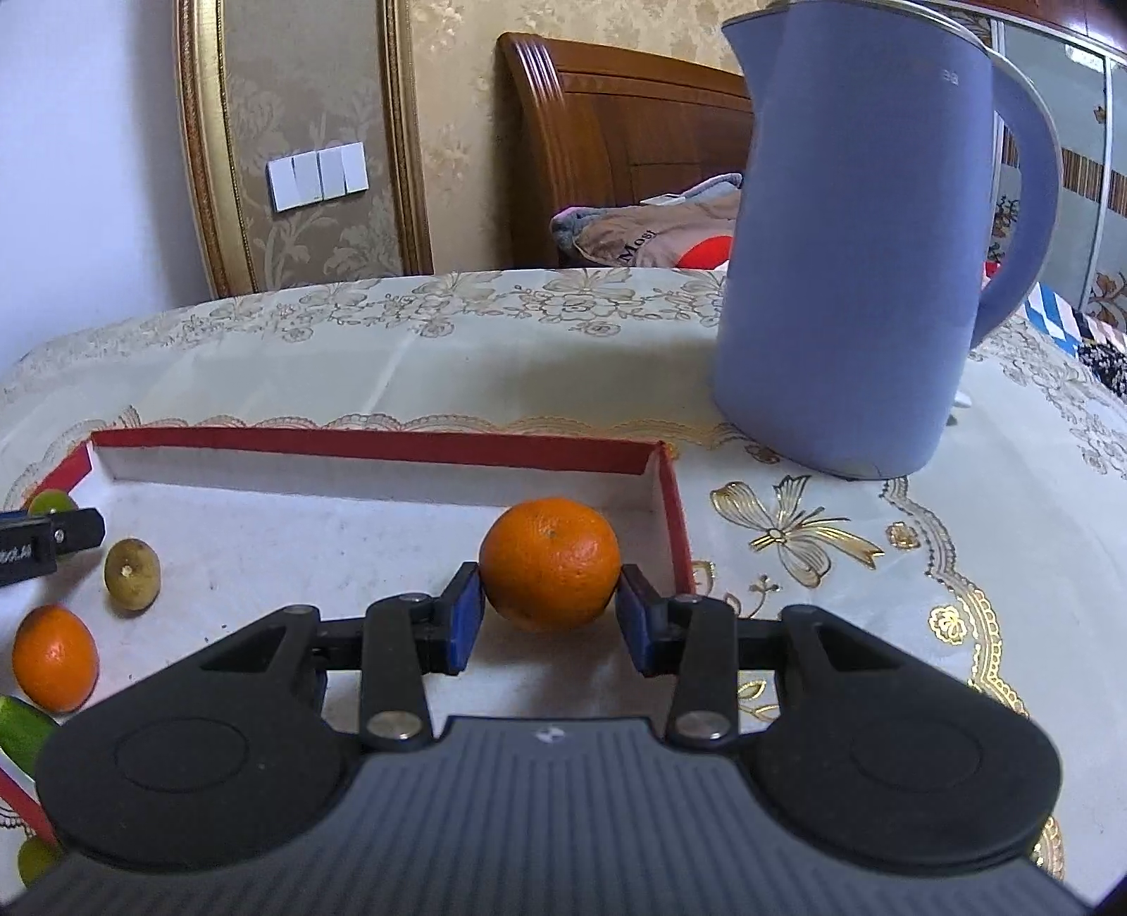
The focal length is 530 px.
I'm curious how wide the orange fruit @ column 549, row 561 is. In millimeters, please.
Somewhere near 36 millimeters.
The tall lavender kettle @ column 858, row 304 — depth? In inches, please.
That's 7.7 inches.
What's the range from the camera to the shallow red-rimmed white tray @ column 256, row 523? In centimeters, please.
Estimated at 21.1 centimeters.
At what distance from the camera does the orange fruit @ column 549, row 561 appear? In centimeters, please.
Close to 12.6 centimeters.
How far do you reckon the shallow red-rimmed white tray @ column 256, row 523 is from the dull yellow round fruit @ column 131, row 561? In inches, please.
Around 2.5 inches.
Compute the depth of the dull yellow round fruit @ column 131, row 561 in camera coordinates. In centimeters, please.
Depth: 16.2 centimeters.
